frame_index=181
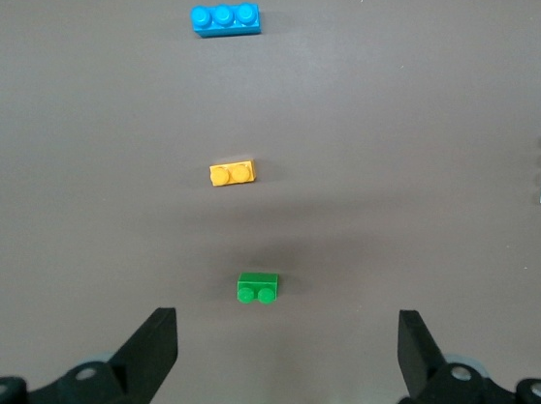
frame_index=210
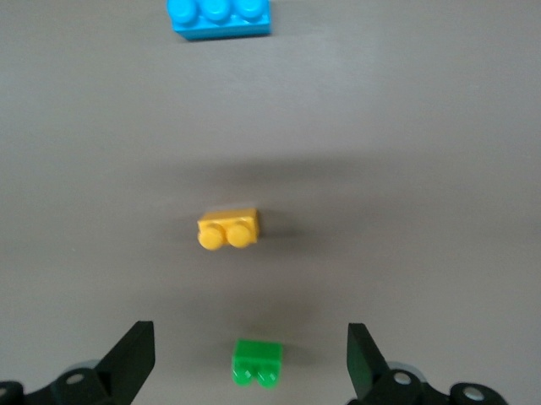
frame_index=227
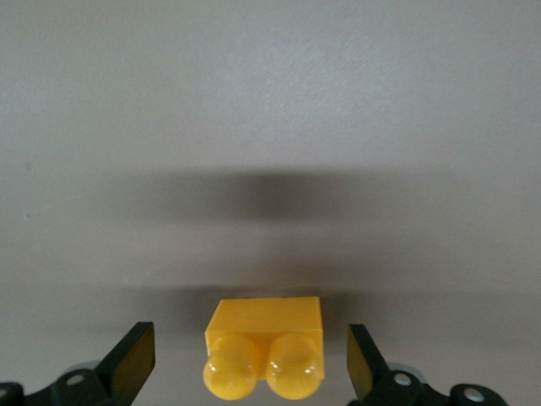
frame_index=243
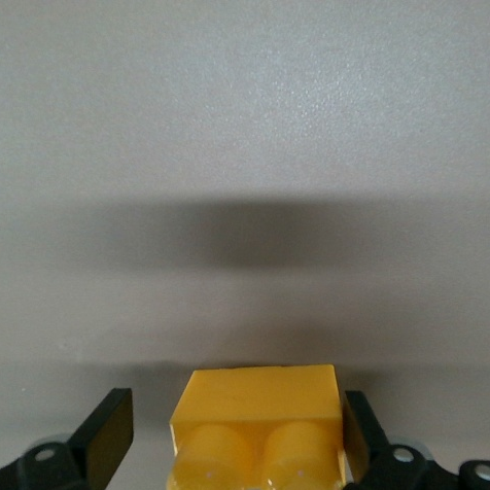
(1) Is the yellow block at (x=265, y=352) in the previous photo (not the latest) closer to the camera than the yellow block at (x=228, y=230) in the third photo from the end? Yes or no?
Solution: yes
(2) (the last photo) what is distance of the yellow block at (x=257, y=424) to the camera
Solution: 14.1 cm
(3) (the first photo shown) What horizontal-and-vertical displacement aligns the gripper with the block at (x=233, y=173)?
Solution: 10.8 cm left; 3.1 cm up
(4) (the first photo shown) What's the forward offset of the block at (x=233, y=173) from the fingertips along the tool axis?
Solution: 40.0 cm
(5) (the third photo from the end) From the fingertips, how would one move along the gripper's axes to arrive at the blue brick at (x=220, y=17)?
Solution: 3.9 cm left; 22.3 cm up; 15.4 cm forward
